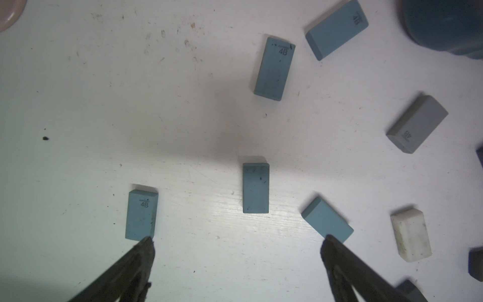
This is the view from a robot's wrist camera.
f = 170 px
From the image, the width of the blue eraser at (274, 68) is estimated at 1.0 in.
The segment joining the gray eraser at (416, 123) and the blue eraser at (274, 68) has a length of 5.3 in.
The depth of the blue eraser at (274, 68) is 5.7 in.
